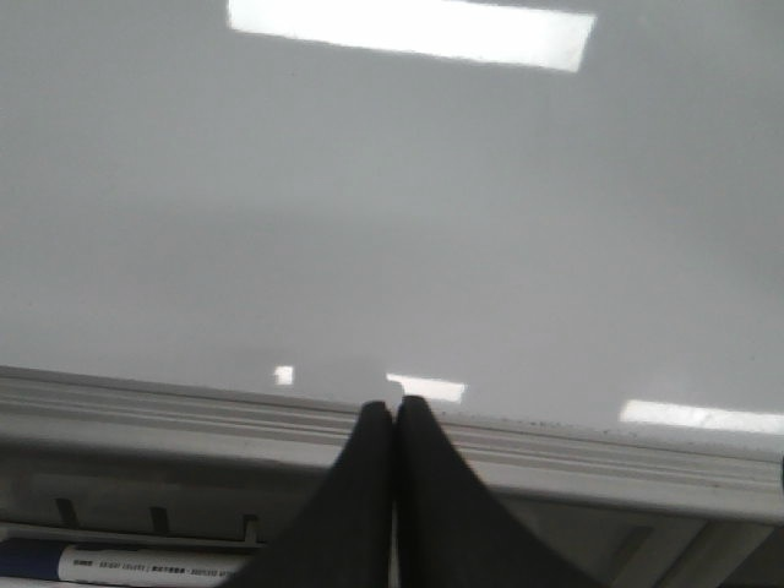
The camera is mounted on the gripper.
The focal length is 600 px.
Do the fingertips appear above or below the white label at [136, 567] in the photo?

Above.

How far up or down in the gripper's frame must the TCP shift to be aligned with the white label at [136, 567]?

Down: 141 mm.

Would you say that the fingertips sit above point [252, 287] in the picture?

No.

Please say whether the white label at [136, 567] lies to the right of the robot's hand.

No.

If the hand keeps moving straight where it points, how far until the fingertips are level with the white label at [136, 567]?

Approx. 108 mm.

